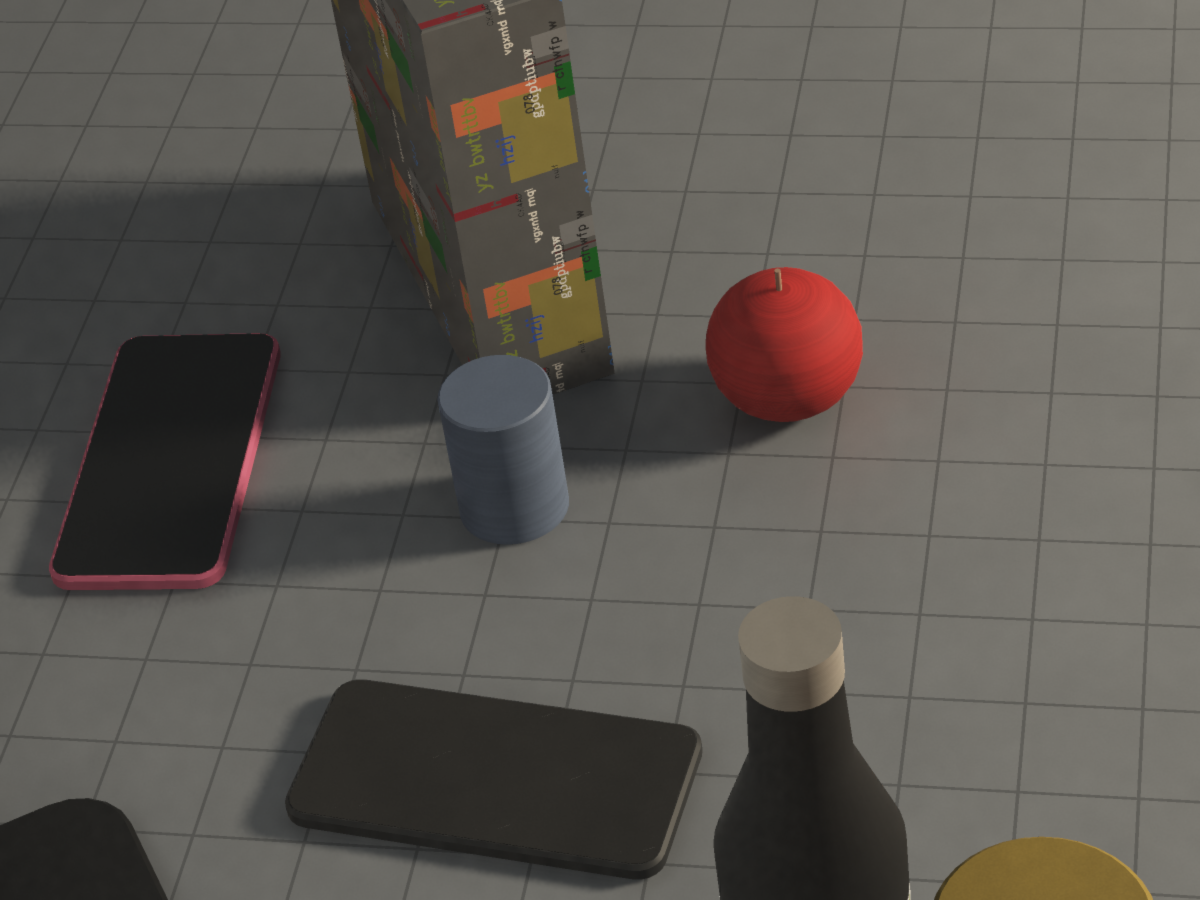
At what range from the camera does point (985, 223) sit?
4.438 ft

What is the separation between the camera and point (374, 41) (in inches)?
49.68

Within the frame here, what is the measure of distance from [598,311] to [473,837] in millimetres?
268

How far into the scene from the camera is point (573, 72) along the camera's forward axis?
4.834ft

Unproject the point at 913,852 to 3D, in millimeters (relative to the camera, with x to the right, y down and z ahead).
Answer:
(115, 148, 1093)

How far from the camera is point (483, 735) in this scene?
1.147 meters

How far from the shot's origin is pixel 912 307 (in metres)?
1.316

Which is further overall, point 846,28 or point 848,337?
point 846,28

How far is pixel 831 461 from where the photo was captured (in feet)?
4.099

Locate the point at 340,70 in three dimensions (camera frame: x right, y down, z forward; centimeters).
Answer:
(-13.0, -19.1, 149.7)

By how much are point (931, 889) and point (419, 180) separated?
0.387 metres

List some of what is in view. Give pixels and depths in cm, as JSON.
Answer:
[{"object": "cylinder", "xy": [504, 449], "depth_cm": 119.7}]

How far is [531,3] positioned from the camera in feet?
3.828

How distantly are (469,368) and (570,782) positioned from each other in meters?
0.189

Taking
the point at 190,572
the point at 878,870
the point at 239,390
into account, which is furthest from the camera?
the point at 239,390

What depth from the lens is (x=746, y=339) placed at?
1.233 m

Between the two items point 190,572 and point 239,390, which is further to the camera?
point 239,390

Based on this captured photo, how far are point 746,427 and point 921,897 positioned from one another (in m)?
0.264
